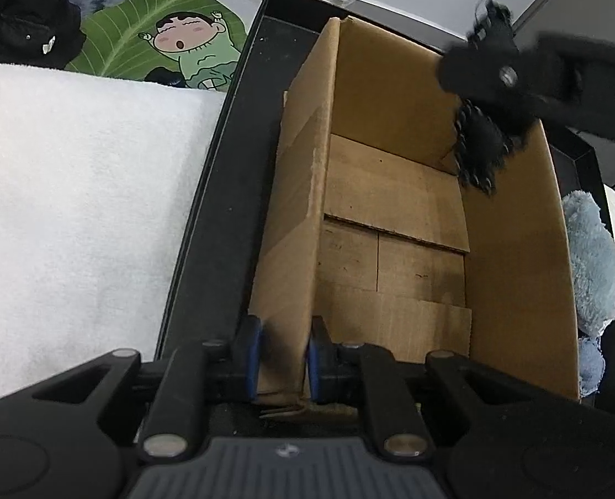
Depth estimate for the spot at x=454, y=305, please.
25 cm
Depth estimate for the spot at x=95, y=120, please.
22 cm
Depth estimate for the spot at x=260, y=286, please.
19 cm
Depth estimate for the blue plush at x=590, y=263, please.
27 cm
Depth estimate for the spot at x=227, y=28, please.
91 cm
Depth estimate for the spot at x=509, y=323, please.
22 cm
